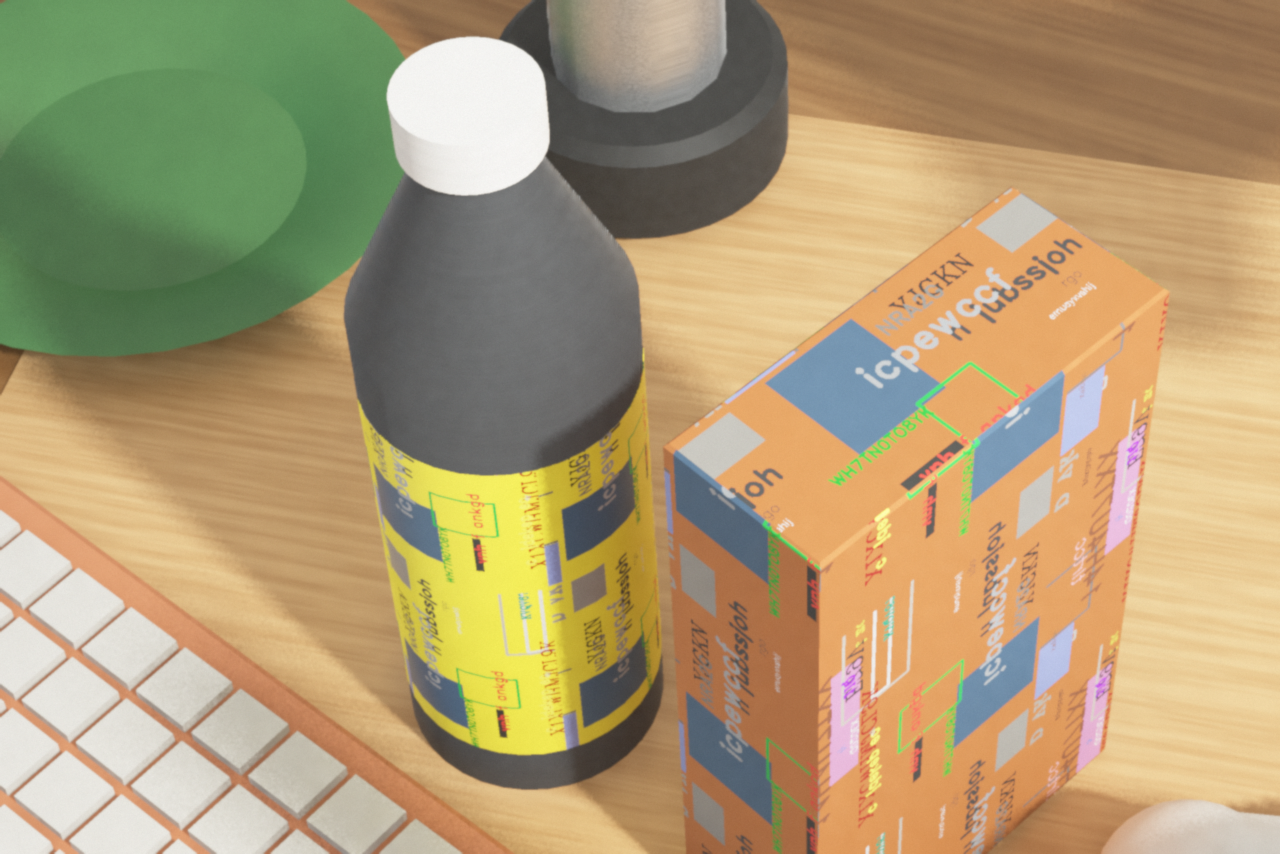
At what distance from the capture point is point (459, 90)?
54.7 centimetres

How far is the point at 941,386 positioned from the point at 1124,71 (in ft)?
1.023

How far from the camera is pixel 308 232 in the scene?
0.783 metres

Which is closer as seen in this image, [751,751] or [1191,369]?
[751,751]

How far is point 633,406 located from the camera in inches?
23.60

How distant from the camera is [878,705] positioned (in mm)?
567

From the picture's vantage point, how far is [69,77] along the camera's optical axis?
0.834 m

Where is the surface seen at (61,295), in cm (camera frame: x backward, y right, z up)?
(-77.5, -15.6, 3.5)

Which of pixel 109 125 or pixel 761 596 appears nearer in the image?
pixel 761 596

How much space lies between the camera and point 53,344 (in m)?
0.753

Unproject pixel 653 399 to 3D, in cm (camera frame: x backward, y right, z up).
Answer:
(-75.2, 0.4, 0.7)

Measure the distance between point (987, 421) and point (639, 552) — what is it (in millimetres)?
122

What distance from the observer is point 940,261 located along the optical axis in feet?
1.844

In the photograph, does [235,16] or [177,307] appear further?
[235,16]

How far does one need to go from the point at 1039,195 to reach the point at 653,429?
13.4 centimetres

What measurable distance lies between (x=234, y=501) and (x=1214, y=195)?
280 mm

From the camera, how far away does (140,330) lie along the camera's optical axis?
2.485ft
